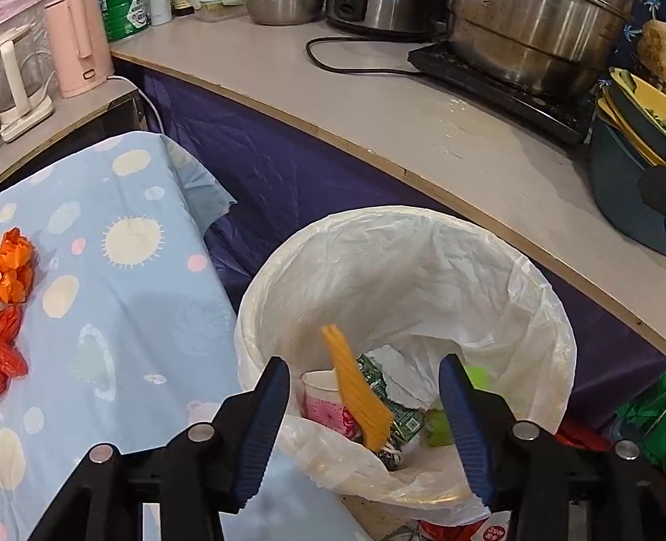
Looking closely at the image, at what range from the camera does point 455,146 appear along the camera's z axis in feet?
1.221

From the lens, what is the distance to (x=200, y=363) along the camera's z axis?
25.3cm

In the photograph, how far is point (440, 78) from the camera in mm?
493

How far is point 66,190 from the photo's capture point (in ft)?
1.135

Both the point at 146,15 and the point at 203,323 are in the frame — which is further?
the point at 146,15

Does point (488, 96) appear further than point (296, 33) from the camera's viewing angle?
No

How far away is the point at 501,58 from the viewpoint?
0.383 meters

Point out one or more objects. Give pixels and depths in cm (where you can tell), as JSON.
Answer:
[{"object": "lined bin", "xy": [536, 298], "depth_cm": 26.6}, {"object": "blue dotted tablecloth", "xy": [127, 309], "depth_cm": 27.0}, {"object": "pink kettle", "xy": [77, 41]}]

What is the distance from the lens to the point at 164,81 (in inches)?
26.00

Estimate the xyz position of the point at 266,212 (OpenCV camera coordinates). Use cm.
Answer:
(-14.0, -12.0, 73.3)

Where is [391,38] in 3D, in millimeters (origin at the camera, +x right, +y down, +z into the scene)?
(105, -455, 592)

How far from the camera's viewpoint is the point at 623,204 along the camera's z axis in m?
0.290

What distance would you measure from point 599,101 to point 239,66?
508 mm

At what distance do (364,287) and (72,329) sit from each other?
29.8cm

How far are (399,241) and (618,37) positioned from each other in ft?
1.483

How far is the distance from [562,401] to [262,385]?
22.5 cm

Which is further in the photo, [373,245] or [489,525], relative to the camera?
[489,525]

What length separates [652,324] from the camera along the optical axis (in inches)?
9.42
